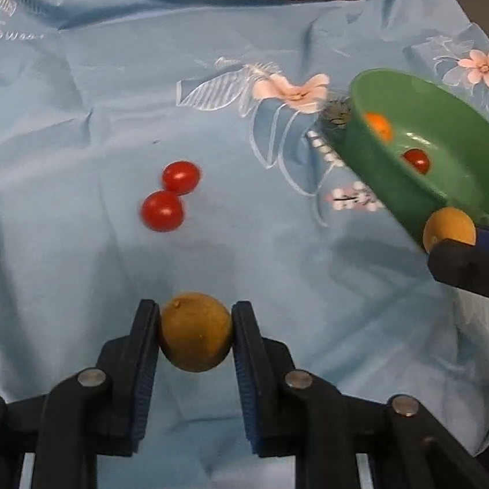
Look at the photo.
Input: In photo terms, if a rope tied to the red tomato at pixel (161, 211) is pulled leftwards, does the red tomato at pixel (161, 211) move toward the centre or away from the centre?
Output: away from the centre
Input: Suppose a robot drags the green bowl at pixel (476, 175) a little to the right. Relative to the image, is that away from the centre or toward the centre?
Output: away from the centre
